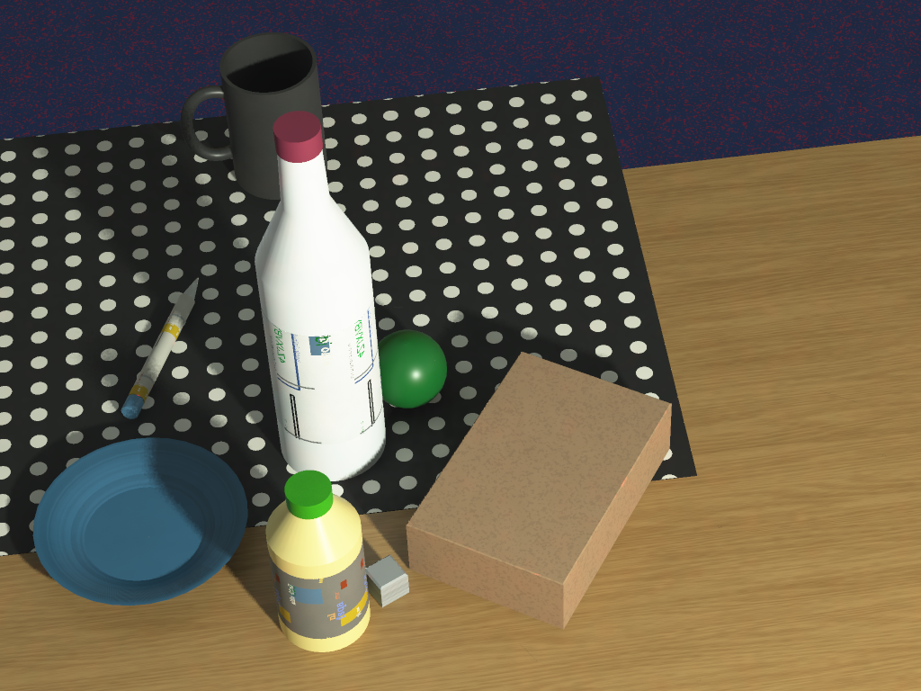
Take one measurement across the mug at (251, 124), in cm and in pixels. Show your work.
Real span ~ 12.5 cm
Opposite edges: (243, 39), (259, 196)
Span in pixels = sqrt((259 - 243)**2 + (196 - 39)**2) = 158 px
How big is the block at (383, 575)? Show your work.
Real span ~ 2.8 cm
Opposite edges: (376, 562), (397, 598)
Span in pixels = sqrt((397 - 376)**2 + (598 - 562)**2) = 42 px
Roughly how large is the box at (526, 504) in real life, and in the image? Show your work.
Real span ~ 18.3 cm
Opposite edges: (474, 594), (601, 378)
Span in pixels = sqrt((601 - 474)**2 + (594 - 378)**2) = 251 px
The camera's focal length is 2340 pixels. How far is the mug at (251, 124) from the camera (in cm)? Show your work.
Depth = focal length * real span / span in pixels = 2340 * 12.5 / 158 = 185.1 cm
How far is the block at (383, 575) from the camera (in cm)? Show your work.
Depth = focal length * real span / span in pixels = 2340 * 2.8 / 42 = 156.0 cm
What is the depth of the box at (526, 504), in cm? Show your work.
Depth = focal length * real span / span in pixels = 2340 * 18.3 / 251 = 170.6 cm
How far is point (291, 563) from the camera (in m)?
1.493
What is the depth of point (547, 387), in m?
1.645
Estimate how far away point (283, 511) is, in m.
1.496
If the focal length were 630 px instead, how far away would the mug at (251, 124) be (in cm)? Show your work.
Depth = focal length * real span / span in pixels = 630 * 12.5 / 158 = 49.8 cm
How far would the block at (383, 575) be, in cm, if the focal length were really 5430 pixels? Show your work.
Depth = focal length * real span / span in pixels = 5430 * 2.8 / 42 = 362.0 cm
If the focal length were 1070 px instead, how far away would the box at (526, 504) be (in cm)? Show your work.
Depth = focal length * real span / span in pixels = 1070 * 18.3 / 251 = 78.0 cm
